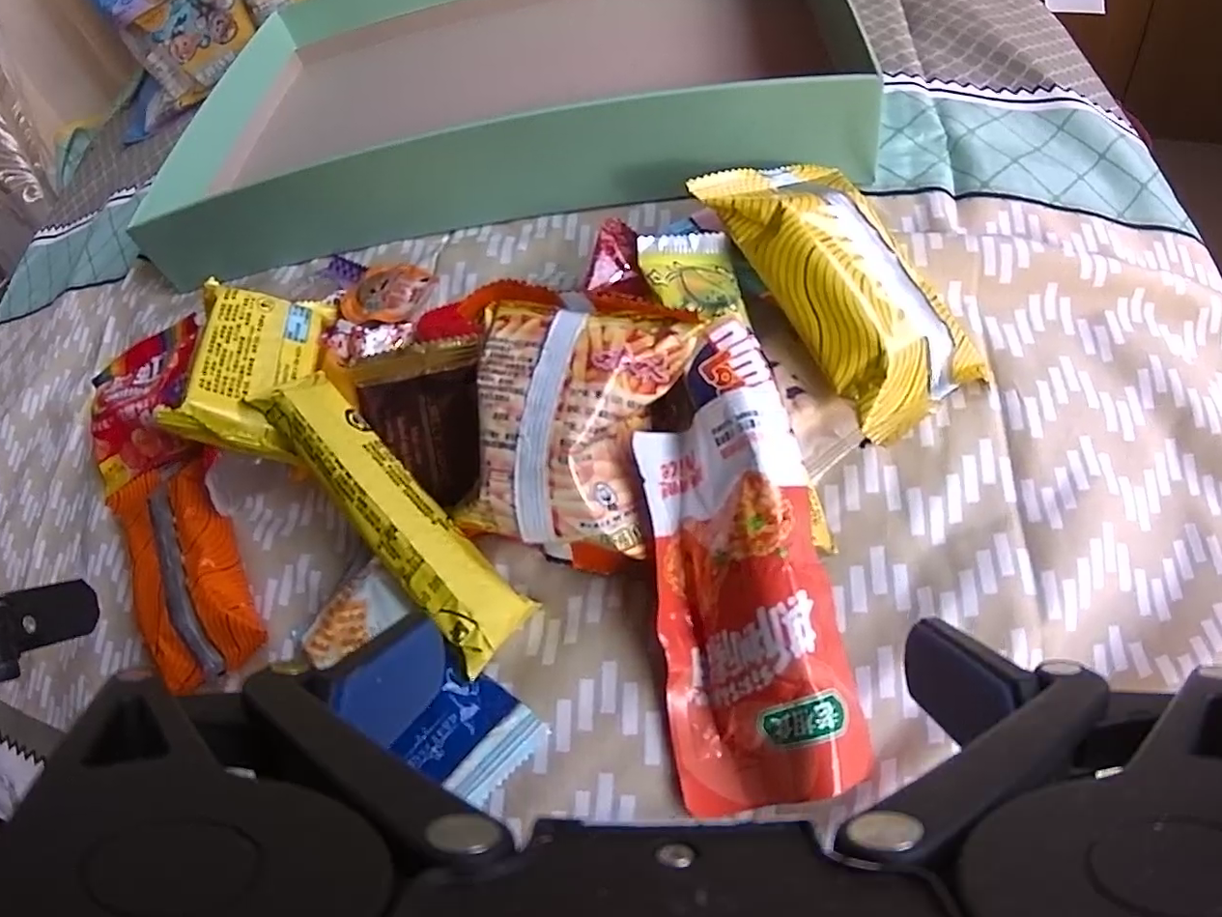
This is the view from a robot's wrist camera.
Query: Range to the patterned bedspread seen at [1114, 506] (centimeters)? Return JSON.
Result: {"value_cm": 22.0}
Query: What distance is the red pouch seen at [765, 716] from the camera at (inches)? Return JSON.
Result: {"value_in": 7.5}
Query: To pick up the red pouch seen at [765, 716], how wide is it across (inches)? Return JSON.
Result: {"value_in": 1.9}
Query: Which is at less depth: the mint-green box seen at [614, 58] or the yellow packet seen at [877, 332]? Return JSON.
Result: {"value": "yellow packet"}
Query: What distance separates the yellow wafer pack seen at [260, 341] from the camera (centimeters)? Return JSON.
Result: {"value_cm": 25.5}
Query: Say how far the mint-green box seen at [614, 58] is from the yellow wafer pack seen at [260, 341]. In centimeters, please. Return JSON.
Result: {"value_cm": 25.5}
